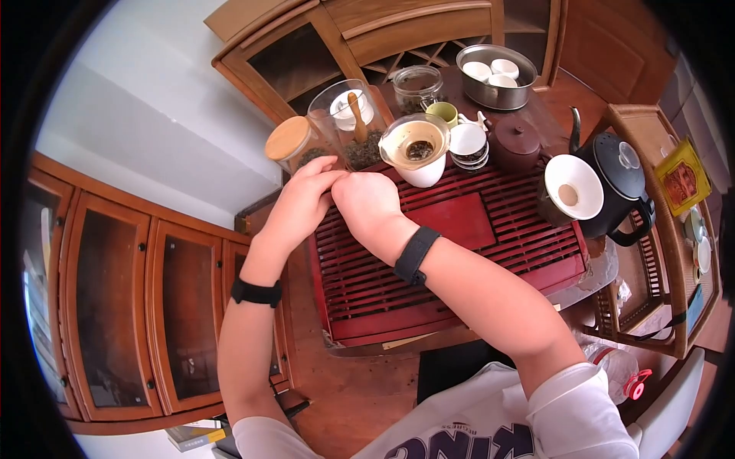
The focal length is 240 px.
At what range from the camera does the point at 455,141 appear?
0.932 feet

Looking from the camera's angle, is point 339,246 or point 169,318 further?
point 169,318

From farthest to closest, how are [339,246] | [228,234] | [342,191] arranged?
[228,234], [339,246], [342,191]

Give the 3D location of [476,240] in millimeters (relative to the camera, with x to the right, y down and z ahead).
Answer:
(135, -9, 306)

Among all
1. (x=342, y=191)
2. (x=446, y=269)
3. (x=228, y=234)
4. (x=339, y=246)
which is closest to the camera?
(x=446, y=269)

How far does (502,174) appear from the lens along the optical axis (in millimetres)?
302

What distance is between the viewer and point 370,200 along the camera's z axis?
25.0 cm

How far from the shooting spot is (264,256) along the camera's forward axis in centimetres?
25.0

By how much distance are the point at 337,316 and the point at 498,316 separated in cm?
24.5

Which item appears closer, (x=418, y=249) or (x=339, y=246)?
(x=418, y=249)

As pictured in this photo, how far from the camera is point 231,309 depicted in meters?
0.23

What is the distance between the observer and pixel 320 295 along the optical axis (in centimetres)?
36.2

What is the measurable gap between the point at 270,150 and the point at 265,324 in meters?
0.31

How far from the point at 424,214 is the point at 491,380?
299 millimetres

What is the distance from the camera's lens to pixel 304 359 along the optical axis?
1125mm

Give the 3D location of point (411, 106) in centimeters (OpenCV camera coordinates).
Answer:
(6.9, -29.3, 42.1)

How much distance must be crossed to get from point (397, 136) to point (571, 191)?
9.34 inches

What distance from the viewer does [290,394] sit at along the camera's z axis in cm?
108.8

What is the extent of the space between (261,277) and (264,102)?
825mm

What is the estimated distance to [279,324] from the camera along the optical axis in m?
1.11

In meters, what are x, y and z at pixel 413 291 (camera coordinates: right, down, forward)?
(0.050, 0.063, 0.327)

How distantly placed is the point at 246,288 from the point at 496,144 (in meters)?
0.38
